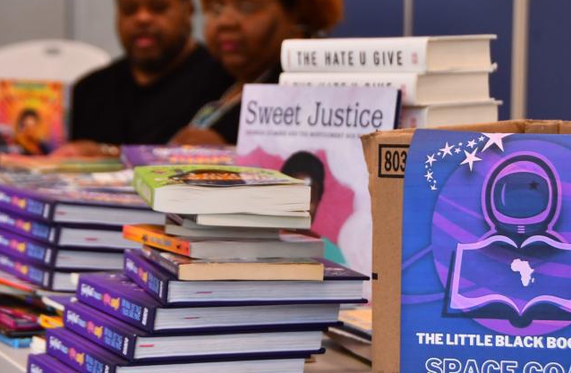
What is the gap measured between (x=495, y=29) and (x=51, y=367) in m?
2.84

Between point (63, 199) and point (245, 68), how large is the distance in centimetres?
97

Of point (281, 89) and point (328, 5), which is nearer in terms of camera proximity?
point (281, 89)

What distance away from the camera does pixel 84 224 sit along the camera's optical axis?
1441 millimetres

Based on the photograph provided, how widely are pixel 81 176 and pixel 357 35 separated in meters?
2.72

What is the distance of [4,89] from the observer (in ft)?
11.5

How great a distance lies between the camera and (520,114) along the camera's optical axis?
3614 mm

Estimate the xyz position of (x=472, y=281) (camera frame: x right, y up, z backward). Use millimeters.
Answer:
(170, -87, -972)

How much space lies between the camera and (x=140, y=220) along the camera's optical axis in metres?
1.47

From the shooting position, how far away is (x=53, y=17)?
22.0ft

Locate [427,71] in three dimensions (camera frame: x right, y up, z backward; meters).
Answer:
(0.19, 0.15, -1.39)

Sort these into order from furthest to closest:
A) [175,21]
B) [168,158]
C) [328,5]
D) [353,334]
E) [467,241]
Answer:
[175,21] > [328,5] > [168,158] > [353,334] > [467,241]

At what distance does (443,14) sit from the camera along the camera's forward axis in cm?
394

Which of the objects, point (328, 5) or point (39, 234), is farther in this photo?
point (328, 5)

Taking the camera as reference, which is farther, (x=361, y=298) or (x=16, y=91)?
(x=16, y=91)

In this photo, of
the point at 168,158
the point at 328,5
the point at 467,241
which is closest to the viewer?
the point at 467,241

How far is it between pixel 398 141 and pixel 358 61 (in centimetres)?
45

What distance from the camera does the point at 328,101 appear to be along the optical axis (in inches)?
56.2

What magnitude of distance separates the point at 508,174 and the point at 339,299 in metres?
0.26

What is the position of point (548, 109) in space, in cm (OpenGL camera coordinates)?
(87, 25, -352)

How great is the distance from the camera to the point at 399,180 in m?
1.03

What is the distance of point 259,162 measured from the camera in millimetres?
1495

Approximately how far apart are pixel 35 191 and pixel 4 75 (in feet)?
10.4
